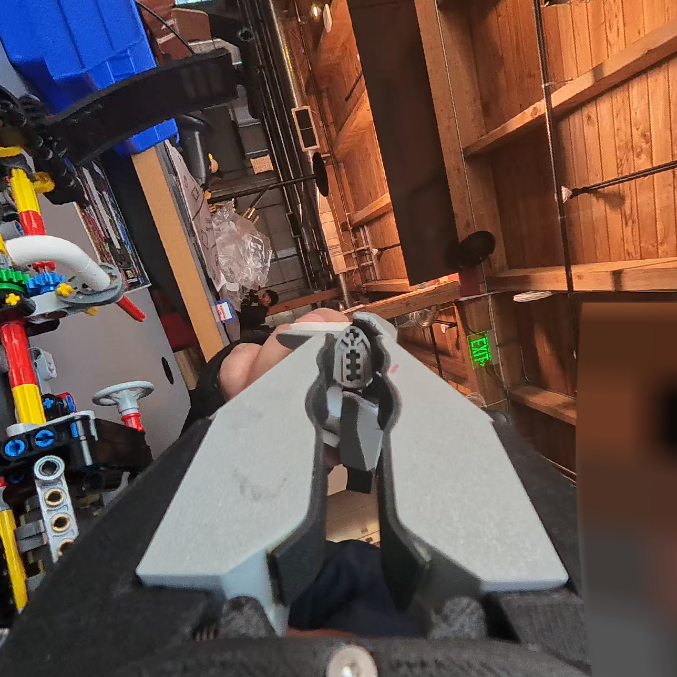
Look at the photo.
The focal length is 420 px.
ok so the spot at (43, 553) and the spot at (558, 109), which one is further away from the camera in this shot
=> The spot at (558, 109), by depth.
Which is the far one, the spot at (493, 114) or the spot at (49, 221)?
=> The spot at (493, 114) lies farther out.
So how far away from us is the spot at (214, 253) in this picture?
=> 71.4 centimeters from the camera.
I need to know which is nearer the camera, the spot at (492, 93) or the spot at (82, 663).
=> Pretty sure it's the spot at (82, 663).
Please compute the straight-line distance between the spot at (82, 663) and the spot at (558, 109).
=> It's about 389.8 centimeters.
